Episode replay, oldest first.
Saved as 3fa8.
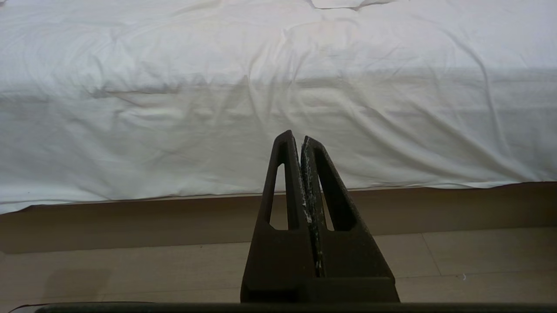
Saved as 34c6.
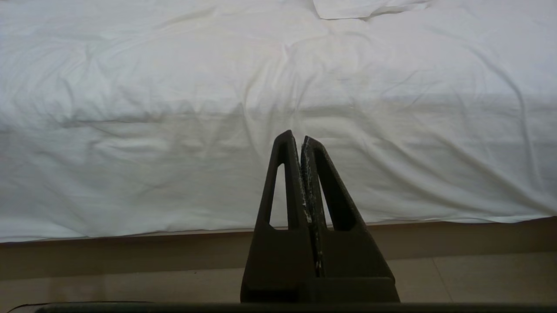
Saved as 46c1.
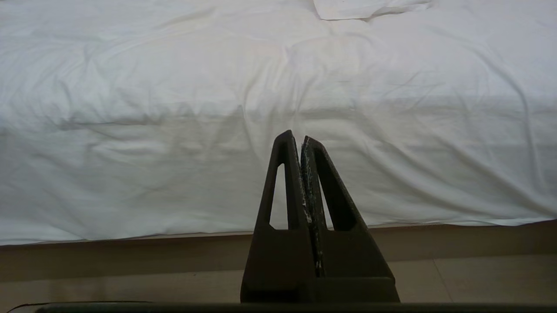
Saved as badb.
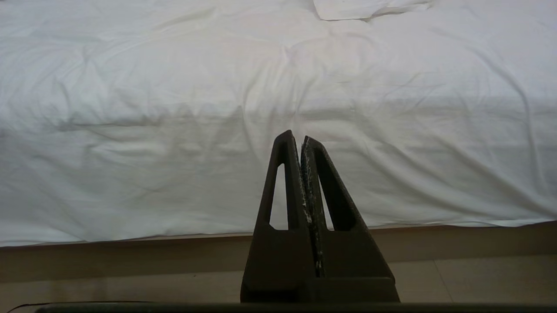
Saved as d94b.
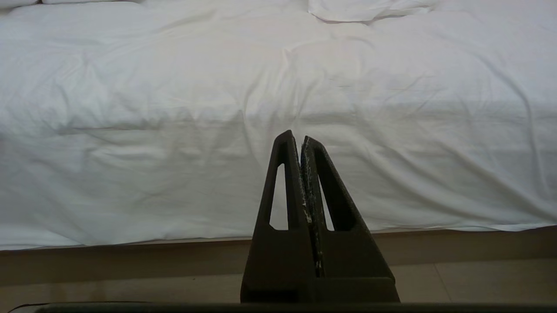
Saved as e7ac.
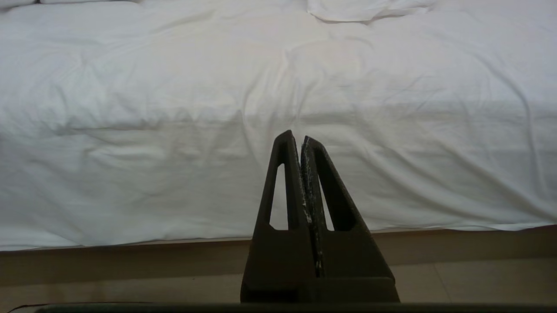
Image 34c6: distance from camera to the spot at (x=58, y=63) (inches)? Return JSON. {"value_in": 15.5}
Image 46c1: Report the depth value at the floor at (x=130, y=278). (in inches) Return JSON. {"value_in": 29.3}
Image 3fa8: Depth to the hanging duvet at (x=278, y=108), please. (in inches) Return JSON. {"value_in": 17.4}
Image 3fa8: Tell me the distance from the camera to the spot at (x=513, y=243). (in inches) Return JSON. {"value_in": 31.6}
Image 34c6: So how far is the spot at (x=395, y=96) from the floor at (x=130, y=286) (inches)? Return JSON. {"value_in": 30.3}
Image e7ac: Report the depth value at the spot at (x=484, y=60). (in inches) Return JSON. {"value_in": 15.1}
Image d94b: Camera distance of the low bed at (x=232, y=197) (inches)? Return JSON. {"value_in": 16.5}
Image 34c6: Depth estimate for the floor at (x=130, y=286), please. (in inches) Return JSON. {"value_in": 28.7}
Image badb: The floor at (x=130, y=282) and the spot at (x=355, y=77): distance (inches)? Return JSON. {"value_in": 29.6}
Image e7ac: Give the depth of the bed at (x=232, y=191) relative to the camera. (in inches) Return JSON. {"value_in": 16.2}
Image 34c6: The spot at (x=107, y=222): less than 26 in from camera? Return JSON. {"value": true}
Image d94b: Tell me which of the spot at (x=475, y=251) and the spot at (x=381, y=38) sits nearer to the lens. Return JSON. {"value": "spot at (x=381, y=38)"}
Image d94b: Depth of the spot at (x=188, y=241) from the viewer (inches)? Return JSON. {"value_in": 18.7}
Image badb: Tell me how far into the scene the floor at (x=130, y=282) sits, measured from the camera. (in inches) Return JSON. {"value_in": 29.0}
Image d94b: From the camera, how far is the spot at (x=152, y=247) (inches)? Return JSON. {"value_in": 30.9}
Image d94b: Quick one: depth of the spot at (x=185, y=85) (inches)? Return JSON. {"value_in": 14.3}
